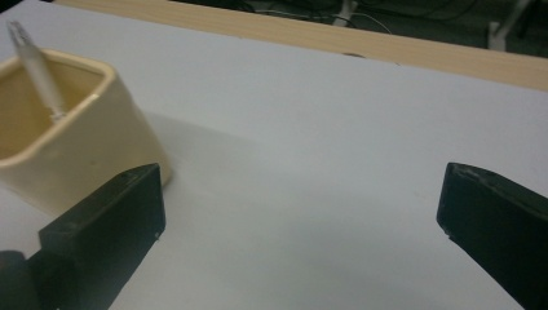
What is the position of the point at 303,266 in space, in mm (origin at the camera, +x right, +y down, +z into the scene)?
(22, 82, 205)

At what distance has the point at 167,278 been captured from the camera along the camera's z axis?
205mm

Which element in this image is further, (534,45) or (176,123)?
(534,45)

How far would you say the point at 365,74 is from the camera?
32.9cm

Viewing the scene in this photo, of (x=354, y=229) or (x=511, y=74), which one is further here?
(x=511, y=74)

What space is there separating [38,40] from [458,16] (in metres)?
1.845

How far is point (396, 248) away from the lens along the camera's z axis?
20.9 cm

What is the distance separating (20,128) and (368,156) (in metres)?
0.269

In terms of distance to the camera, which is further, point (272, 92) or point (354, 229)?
point (272, 92)

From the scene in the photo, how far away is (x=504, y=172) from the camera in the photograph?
243 millimetres

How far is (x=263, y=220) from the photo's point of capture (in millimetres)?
228

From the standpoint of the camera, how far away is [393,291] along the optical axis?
19.2 centimetres

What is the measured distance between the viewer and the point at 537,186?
234 mm

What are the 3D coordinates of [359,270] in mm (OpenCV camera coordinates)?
(62, 84, 202)

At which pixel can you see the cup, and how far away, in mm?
(71, 141), 147 mm

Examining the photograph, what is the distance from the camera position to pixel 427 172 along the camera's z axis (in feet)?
0.810

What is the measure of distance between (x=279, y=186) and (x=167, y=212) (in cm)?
9.7

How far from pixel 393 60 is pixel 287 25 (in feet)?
0.562
